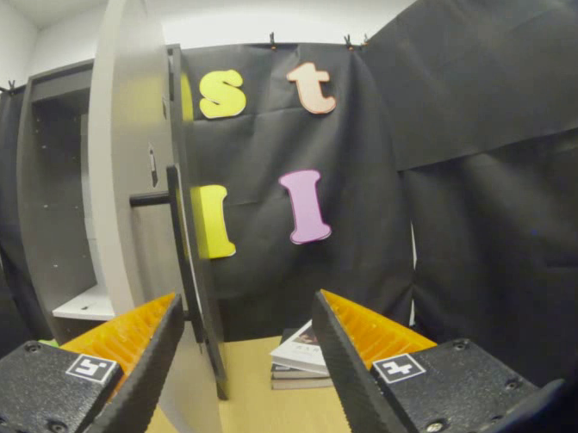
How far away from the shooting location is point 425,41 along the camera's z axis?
2.022ft

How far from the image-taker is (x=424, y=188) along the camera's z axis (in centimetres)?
81.4

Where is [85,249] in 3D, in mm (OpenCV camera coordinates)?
(-488, 106, 535)

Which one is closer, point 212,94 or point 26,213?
point 26,213

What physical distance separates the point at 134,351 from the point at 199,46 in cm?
121.3

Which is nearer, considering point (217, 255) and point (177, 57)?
point (177, 57)

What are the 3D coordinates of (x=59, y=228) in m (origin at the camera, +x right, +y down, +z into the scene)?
(-0.477, 0.044, 0.430)

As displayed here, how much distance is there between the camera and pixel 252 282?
90.8 cm

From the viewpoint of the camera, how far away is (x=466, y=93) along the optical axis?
57.1 centimetres

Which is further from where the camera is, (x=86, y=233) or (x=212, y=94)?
(x=212, y=94)

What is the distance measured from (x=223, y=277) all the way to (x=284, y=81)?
2.722ft

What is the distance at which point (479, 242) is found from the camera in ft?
2.168

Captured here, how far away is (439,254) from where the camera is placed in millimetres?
801

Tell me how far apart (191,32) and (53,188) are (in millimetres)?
995

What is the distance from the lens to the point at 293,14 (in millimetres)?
929

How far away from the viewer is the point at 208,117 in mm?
883

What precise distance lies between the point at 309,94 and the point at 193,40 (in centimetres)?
58.9

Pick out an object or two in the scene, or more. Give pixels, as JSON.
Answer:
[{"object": "black handle", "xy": [179, 252]}, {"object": "cabinet door", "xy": [133, 201]}]
